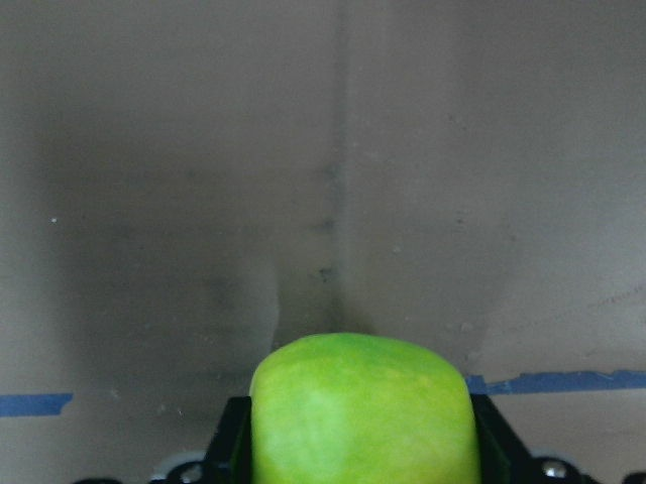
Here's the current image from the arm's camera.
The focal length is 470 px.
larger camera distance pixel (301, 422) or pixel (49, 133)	pixel (49, 133)
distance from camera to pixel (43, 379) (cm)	18
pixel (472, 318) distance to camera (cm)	19
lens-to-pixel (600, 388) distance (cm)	20
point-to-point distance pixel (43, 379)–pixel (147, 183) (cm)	9
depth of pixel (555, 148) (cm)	17
